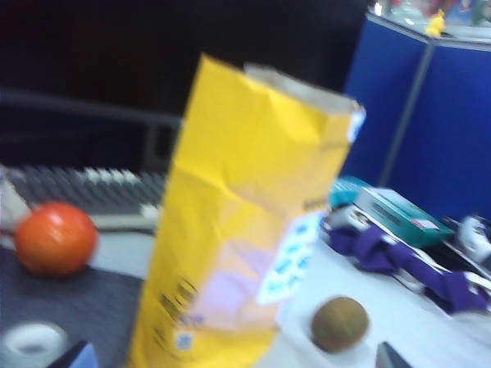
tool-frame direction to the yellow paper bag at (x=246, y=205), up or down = down
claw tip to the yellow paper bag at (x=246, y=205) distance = 16.4 centimeters
